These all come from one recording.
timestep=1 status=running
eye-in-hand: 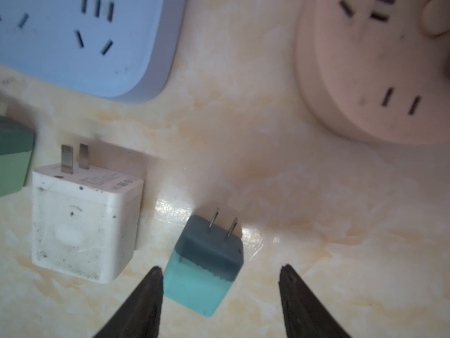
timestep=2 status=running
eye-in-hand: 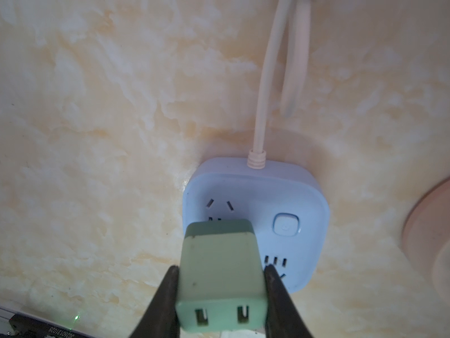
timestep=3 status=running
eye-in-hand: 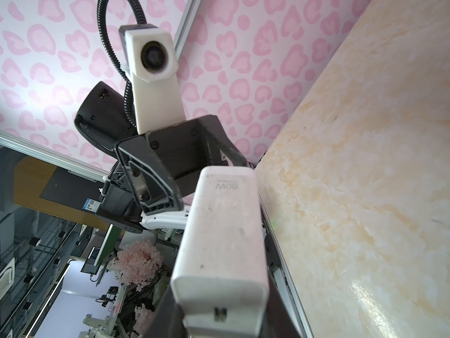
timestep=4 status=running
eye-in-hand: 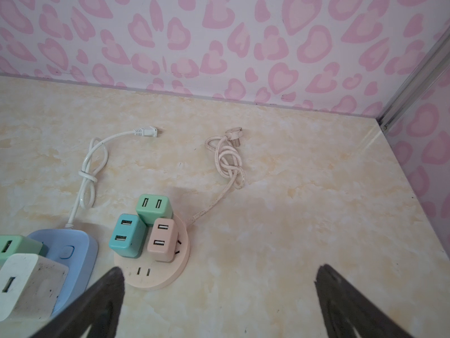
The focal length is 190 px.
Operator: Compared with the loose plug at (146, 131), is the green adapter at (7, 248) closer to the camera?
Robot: yes
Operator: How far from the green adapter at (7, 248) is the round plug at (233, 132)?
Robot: 356 mm
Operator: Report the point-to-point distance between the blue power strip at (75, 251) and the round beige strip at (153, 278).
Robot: 119 mm
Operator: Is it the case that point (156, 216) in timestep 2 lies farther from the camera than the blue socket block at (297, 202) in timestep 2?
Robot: yes
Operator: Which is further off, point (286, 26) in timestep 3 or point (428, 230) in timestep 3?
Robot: point (286, 26) in timestep 3
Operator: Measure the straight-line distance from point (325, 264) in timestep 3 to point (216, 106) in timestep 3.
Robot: 522 mm
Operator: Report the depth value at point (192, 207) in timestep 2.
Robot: 127 mm
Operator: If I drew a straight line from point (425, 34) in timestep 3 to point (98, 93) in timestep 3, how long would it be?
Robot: 520 mm
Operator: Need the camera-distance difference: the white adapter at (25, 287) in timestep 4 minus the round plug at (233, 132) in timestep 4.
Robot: -205 mm
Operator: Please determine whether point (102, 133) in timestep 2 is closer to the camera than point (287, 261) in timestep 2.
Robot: no
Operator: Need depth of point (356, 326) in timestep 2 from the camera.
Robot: 197 mm
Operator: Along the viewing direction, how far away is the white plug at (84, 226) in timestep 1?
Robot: 104 mm
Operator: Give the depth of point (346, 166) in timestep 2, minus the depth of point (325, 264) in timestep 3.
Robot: -201 mm
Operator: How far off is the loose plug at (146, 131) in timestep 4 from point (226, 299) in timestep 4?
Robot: 327 mm
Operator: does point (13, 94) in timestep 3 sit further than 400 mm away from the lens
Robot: yes
